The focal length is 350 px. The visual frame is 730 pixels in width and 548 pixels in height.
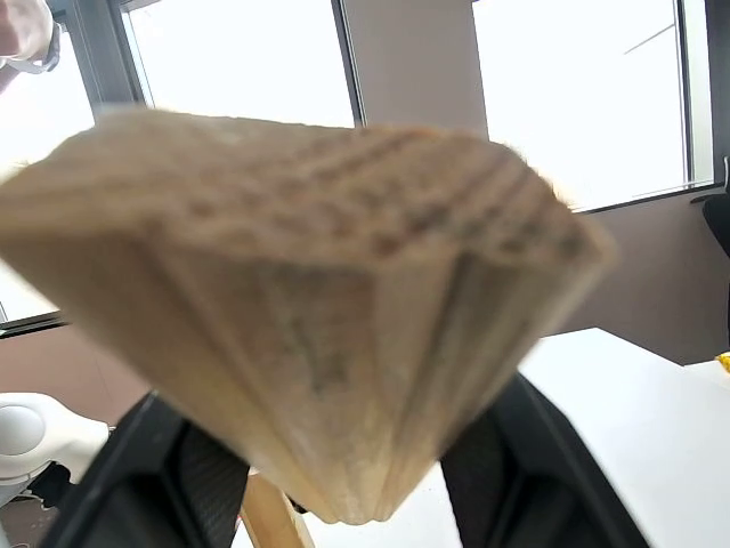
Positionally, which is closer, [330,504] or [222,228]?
[222,228]

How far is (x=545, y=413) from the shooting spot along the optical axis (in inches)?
2.45

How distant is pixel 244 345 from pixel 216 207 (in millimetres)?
20

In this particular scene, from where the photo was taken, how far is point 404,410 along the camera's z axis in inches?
2.50

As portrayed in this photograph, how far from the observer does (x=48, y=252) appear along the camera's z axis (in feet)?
0.143

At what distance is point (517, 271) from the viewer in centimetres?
4.6

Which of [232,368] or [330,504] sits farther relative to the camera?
[330,504]

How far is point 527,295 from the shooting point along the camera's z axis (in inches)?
1.93

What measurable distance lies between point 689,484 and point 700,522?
0.056 m

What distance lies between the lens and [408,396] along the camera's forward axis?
0.200 feet

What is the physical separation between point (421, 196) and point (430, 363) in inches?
1.03

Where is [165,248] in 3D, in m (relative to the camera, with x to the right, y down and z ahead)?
(-0.023, -0.006, 0.043)

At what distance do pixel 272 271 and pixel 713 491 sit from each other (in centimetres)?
58.4

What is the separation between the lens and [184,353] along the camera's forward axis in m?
0.054

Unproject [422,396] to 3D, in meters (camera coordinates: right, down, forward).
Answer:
(0.012, 0.018, 0.062)

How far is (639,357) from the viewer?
67.7 cm

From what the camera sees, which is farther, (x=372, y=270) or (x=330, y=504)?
(x=330, y=504)

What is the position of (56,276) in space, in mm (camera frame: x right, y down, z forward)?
(-40, -2, 46)

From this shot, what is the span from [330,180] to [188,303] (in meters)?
0.026

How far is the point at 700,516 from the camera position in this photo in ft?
1.182
